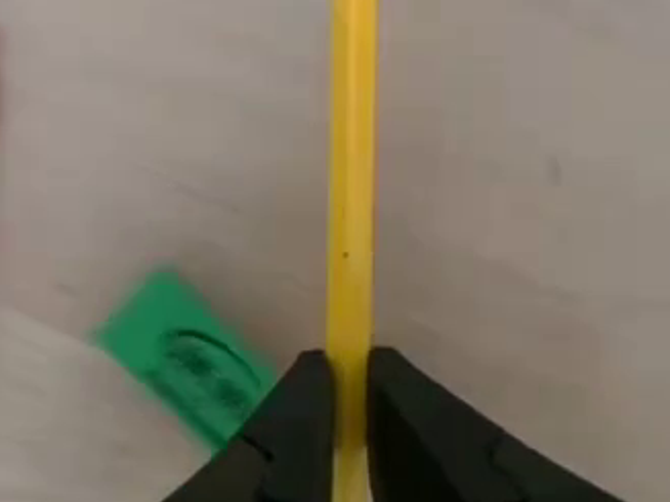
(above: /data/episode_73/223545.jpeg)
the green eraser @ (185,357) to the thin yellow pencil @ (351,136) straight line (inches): 2.1
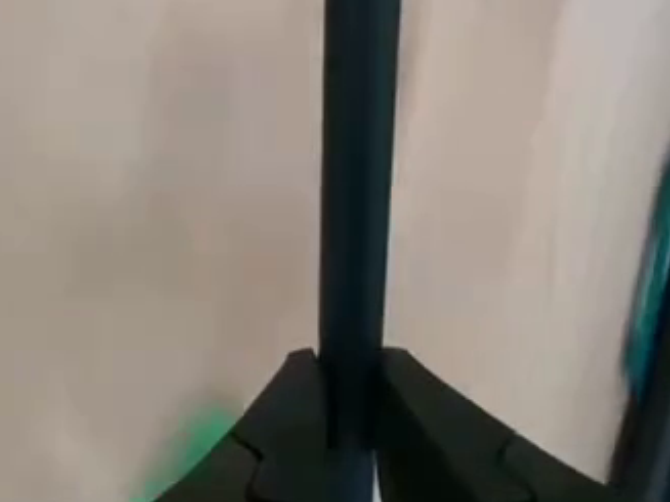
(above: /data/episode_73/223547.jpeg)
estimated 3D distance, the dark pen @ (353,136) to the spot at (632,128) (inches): 7.5
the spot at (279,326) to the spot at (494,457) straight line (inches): 5.9
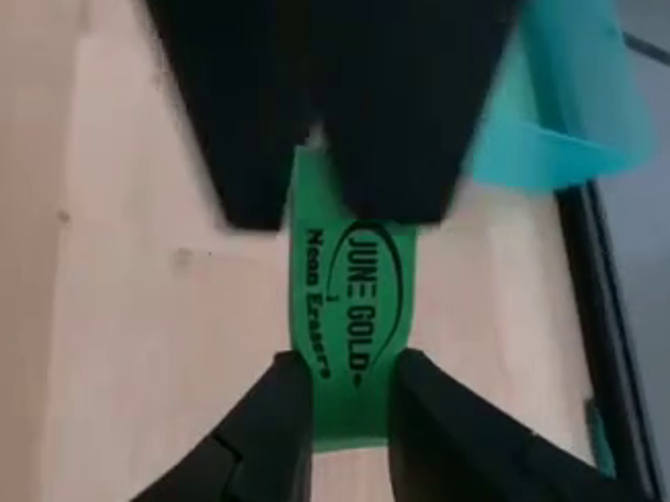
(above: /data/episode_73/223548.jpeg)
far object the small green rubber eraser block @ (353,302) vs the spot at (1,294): spot at (1,294)
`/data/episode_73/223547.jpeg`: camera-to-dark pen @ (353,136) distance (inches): 3.5
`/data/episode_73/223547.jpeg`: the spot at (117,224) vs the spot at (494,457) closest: spot at (494,457)
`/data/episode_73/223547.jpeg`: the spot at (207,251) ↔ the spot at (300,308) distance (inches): 1.4
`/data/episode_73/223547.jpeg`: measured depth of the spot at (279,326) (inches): 8.5
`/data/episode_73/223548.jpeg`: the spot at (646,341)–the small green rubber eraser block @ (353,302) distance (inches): 78.7
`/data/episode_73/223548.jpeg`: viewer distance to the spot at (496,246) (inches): 15.5
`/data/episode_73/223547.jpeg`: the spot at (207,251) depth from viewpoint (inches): 8.2
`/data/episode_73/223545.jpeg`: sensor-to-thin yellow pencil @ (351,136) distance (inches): 5.2
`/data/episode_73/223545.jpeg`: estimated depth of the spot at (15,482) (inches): 5.2
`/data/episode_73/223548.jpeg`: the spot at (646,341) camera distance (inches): 74.5
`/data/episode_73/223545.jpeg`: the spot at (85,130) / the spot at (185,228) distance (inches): 1.1
